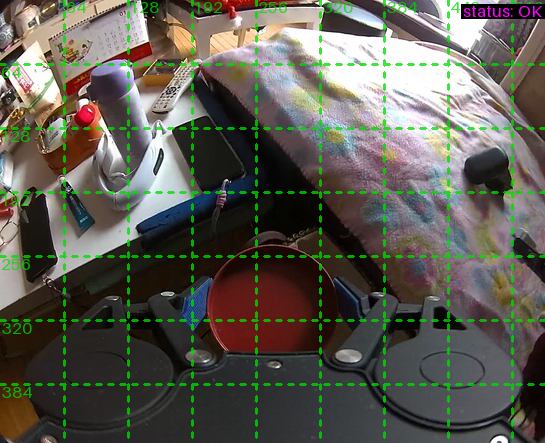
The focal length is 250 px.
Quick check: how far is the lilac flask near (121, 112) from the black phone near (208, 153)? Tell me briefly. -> About 6.4 inches.
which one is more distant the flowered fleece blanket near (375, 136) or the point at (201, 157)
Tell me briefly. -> Looks like the point at (201, 157).
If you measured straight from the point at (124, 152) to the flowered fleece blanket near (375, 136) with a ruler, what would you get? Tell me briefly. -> Estimated: 15.3 inches.
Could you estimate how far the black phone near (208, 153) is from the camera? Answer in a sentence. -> The black phone near (208, 153) sits about 15.8 inches away.
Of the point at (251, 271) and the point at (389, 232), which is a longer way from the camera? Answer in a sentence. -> The point at (389, 232) is more distant.
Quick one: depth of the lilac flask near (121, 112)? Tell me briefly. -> Roughly 10.9 inches from the viewpoint.
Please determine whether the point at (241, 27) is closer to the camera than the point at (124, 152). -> no
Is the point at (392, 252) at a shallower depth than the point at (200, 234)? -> yes
